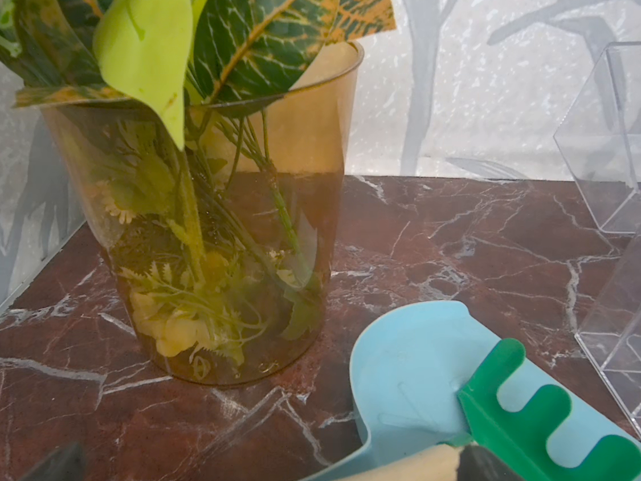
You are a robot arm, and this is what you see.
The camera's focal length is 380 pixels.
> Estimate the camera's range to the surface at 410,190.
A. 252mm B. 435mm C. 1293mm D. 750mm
B. 435mm
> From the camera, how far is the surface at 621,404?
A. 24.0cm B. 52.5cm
A. 24.0cm
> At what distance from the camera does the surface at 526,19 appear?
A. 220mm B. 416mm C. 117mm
B. 416mm
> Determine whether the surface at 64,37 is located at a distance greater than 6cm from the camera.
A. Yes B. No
A. Yes
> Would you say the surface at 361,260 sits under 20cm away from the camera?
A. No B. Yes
A. No
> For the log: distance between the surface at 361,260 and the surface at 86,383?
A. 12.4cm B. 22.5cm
B. 22.5cm
